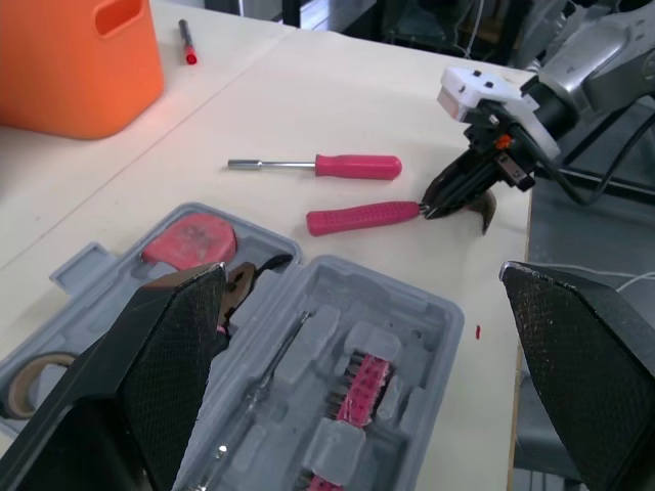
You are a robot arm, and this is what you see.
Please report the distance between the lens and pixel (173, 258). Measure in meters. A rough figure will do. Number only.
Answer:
0.30
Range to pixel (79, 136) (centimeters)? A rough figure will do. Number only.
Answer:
42
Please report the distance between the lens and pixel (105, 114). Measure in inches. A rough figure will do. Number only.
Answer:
16
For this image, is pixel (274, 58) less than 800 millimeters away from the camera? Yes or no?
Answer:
yes
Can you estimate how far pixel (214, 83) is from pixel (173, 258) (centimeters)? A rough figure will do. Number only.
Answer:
32
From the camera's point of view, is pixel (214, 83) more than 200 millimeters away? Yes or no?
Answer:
yes
